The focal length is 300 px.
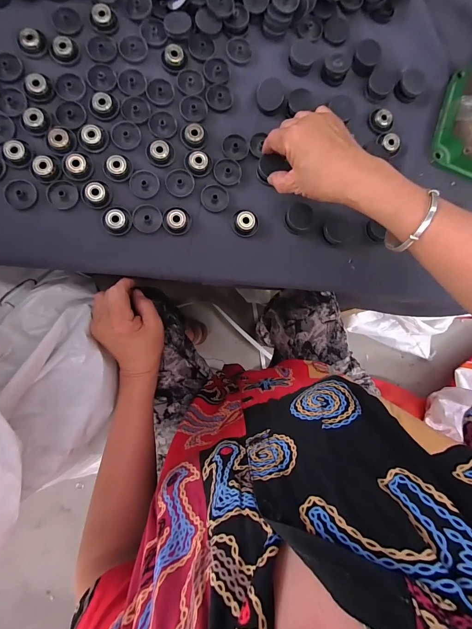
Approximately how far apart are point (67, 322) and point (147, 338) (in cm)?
10.8

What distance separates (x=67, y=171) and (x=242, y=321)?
0.575m

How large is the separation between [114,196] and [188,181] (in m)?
0.088

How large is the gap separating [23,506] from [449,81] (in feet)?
3.694

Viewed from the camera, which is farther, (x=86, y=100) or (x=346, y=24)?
(x=346, y=24)

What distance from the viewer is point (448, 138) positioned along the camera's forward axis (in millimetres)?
406

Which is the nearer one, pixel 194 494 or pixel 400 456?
pixel 400 456

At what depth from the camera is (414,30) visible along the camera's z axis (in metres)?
0.433

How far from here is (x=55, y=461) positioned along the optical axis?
0.325 m

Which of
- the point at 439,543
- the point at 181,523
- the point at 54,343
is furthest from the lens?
the point at 54,343

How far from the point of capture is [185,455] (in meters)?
0.313

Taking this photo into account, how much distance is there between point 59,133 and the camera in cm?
34.9

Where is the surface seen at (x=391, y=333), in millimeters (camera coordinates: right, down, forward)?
(445, 55, 867)

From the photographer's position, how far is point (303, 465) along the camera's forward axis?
0.236 metres

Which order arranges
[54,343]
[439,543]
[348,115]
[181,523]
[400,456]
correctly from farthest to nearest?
[348,115], [54,343], [181,523], [400,456], [439,543]

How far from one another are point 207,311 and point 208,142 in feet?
1.672

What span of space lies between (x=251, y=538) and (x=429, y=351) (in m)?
0.918

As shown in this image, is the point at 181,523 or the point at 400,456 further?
the point at 181,523

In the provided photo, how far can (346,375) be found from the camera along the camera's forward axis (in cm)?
46.6

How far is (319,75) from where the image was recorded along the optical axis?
1.353ft

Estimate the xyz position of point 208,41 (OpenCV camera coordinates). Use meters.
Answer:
(-0.035, -0.344, 0.392)

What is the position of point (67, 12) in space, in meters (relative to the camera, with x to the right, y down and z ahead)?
(-0.202, -0.360, 0.371)

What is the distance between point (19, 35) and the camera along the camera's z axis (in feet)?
1.162
